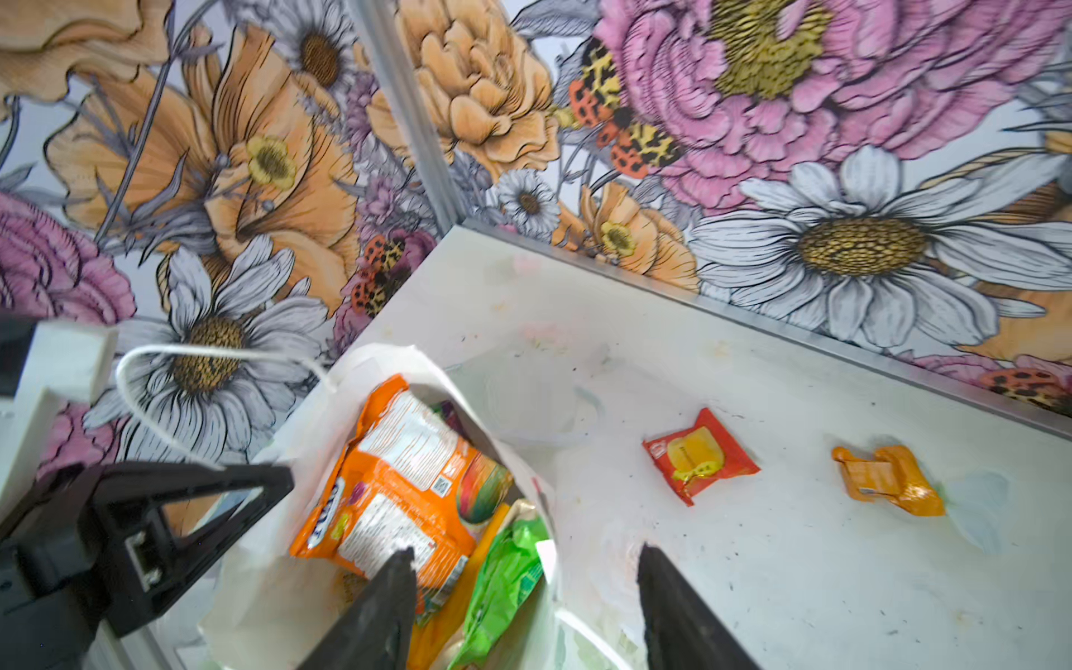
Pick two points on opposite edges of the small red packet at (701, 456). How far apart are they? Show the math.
Actual size ≈ 9.3 cm
Edges: (664, 477), (733, 438)
Apparent size = √((733 − 664)² + (477 − 438)²) = 79 px
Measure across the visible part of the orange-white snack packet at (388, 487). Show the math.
Actual size ≈ 10.7 cm
Edges: (338, 461), (468, 529)
Apparent size = √((468 − 338)² + (529 − 461)²) = 147 px
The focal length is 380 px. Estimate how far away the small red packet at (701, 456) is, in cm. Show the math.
Depth = focal length × actual size / apparent size = 380 × 9.3 / 79 = 44.7 cm
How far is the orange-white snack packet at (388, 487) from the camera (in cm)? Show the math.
Depth = focal length × actual size / apparent size = 380 × 10.7 / 147 = 27.7 cm
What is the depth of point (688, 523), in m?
0.42
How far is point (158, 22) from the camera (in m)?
0.37
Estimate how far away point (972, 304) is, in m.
0.39
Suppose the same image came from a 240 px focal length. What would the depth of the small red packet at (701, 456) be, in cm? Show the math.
Depth = focal length × actual size / apparent size = 240 × 9.3 / 79 = 28.3 cm
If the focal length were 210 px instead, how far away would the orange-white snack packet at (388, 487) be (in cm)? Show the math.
Depth = focal length × actual size / apparent size = 210 × 10.7 / 147 = 15.3 cm
